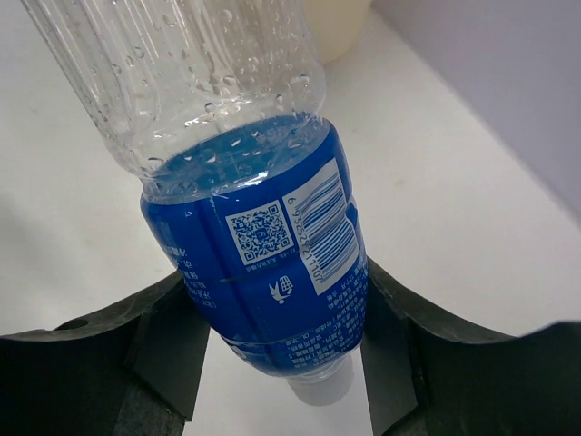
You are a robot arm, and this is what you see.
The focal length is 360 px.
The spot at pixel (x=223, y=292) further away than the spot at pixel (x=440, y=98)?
no
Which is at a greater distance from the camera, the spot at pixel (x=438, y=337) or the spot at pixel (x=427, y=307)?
spot at pixel (x=427, y=307)
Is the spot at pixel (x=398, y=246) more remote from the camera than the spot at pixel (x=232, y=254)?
yes
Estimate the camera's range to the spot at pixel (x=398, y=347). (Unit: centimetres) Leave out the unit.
7.9
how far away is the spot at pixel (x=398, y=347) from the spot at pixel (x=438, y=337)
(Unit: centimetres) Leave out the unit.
1.7
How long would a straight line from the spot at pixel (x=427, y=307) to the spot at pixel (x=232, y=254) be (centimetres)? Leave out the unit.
5.1
